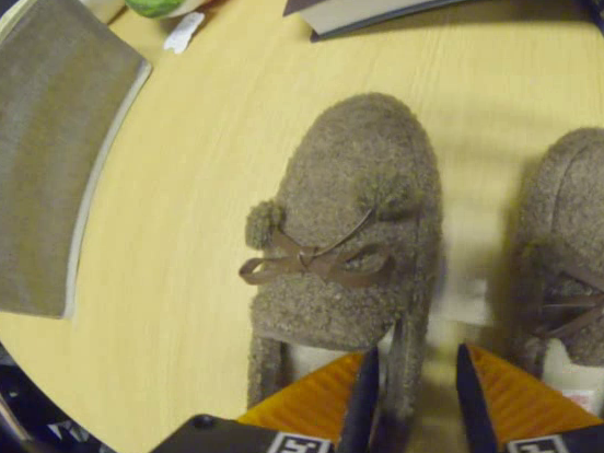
The yellow table at [215, 124] lies at roughly 25.9 cm from the camera.
The distance of pixel [181, 120] from pixel [301, 86] is about 10.8 cm.
Of pixel [295, 223] and pixel [242, 142], the camera is farther from pixel [242, 142].
Between pixel [568, 416] and pixel [181, 120], the object deeper in the scene is pixel [181, 120].
Measured in 3D, the distance from pixel [242, 142] to the yellow table at [215, 124] is 3.6 cm.
The range from the camera to pixel [562, 425] is 6.2 cm.
From the lens, pixel [301, 86] is about 24.3 cm away.
